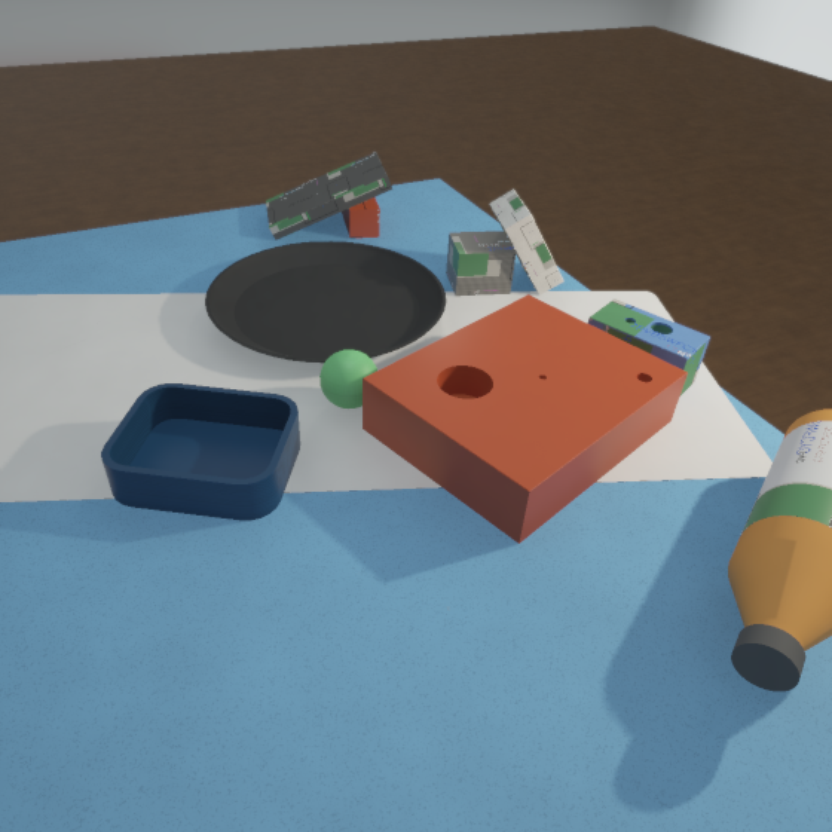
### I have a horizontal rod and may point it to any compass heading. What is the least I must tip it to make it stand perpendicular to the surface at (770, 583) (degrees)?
48°

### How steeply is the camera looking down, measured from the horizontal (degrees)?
39°

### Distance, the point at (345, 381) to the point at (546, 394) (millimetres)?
138 mm

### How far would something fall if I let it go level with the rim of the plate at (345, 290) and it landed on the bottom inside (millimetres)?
14 mm

